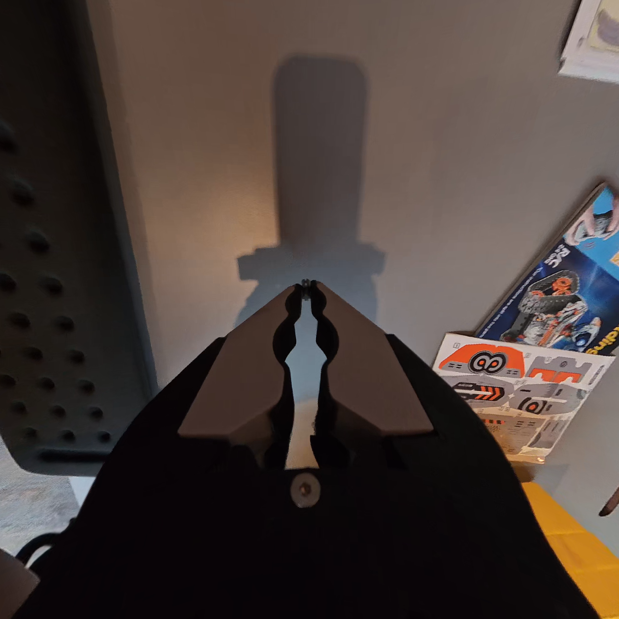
The depth at the table at pixel (435, 167) is 0.15 metres.
In the real scene, the black perforated panel at pixel (50, 268) and pixel (322, 293) are separated by 0.14 metres, point to point.
From the camera's viewpoint, the closer of the black perforated panel at pixel (50, 268) and the printed kit box at pixel (552, 294) is the black perforated panel.
The printed kit box at pixel (552, 294) and the table at pixel (435, 167) sit about 0.13 metres from each other.
From the camera's viewpoint, the farther of the printed card sheet at pixel (515, 395) and pixel (577, 281) is the printed card sheet at pixel (515, 395).
The image puts pixel (322, 293) at a depth of 0.12 metres.
The segment joining pixel (577, 281) and the printed card sheet at pixel (515, 395) has a length of 0.11 metres.
